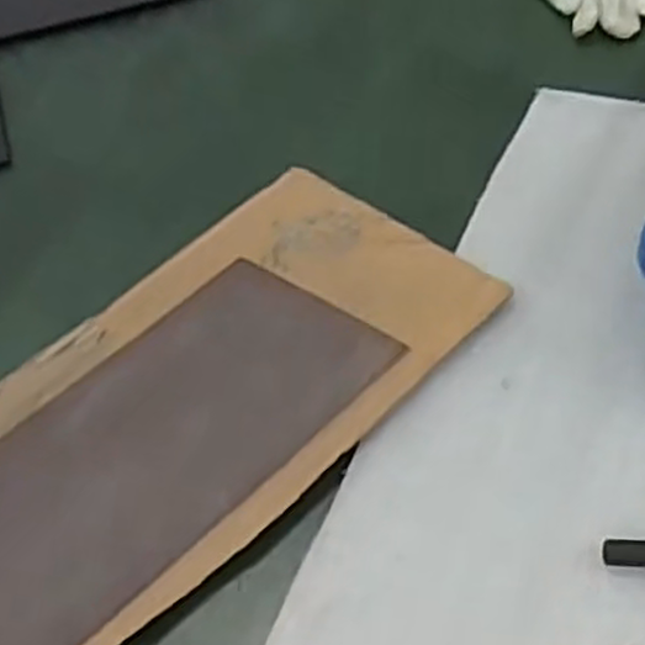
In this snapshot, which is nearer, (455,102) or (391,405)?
(391,405)

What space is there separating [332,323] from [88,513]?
0.13m

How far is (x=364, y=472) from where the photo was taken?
351mm

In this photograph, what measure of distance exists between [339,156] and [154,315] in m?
0.13

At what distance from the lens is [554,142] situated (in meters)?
0.46

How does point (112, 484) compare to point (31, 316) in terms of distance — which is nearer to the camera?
point (112, 484)

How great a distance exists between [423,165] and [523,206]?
0.199 feet

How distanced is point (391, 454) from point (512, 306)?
8.8cm

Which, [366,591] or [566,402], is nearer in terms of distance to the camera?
[366,591]

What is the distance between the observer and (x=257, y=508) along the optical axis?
0.34m

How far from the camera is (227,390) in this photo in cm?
37.9

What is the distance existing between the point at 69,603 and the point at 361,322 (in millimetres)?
164

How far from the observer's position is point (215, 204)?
46.7 cm

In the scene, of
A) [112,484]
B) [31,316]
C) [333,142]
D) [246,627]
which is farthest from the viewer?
[333,142]

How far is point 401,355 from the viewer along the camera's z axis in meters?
0.38

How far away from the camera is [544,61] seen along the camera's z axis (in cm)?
50.3

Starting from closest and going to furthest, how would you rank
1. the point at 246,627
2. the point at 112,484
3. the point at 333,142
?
the point at 246,627, the point at 112,484, the point at 333,142

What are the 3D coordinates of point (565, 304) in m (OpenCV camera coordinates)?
(0.105, -0.008, 0.386)

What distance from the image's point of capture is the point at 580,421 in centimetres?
35.1

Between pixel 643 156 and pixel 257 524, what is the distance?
25.6 centimetres

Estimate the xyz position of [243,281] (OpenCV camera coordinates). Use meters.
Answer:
(-0.035, -0.017, 0.420)

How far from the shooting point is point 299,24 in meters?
0.55

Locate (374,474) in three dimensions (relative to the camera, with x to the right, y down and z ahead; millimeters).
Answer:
(20, 60, 350)
